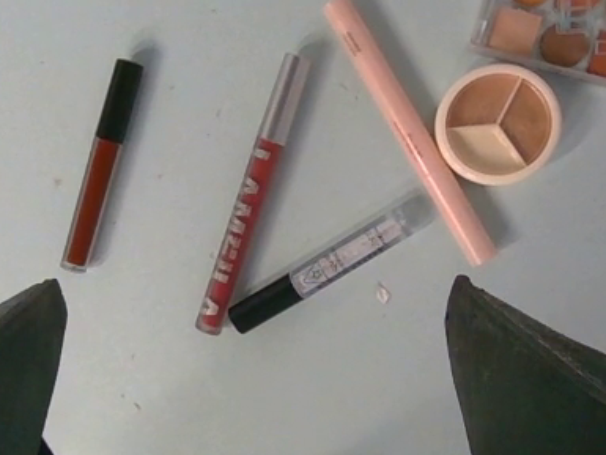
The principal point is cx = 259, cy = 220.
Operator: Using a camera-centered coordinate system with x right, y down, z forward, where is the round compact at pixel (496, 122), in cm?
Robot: (9.7, -4.1, 27.8)
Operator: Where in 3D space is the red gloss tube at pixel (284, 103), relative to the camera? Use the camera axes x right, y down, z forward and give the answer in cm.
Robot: (1.1, -5.2, 30.3)
